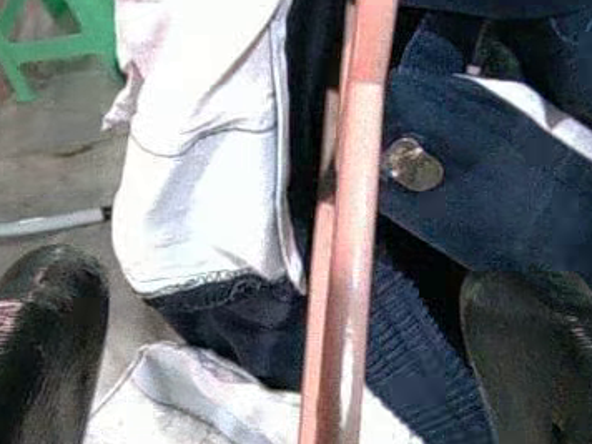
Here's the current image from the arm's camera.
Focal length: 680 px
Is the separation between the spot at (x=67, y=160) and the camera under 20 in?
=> nope
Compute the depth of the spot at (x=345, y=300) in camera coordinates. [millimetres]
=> It's roughly 79 mm from the lens.
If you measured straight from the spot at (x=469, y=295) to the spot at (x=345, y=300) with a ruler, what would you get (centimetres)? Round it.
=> approx 3 cm
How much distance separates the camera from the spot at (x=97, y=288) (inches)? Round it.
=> 4 in from the camera.
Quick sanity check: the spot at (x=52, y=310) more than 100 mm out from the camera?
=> nope
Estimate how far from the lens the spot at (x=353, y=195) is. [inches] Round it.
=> About 4 in.
